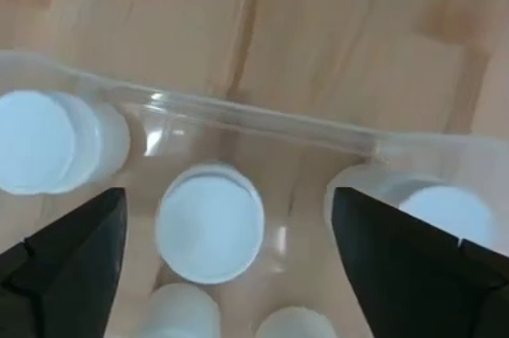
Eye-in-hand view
**Question:** you're the gripper. is the pill bottles at (x=208, y=225) less than 2 centimetres from your fingertips? (Y/N)
**Answer:** N

